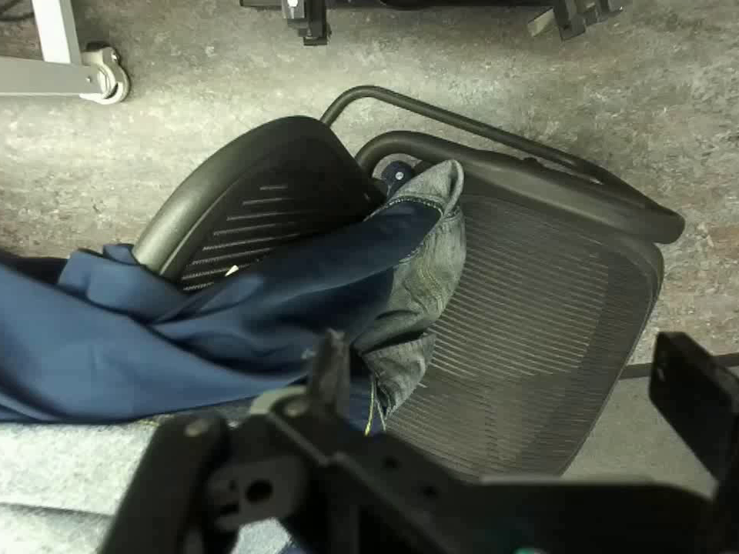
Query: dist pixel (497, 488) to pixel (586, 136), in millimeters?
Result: 1259 mm
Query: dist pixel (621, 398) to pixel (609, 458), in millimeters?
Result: 175 mm
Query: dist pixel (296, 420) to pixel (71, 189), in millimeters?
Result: 1382 mm
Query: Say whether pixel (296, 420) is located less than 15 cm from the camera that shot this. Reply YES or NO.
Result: YES
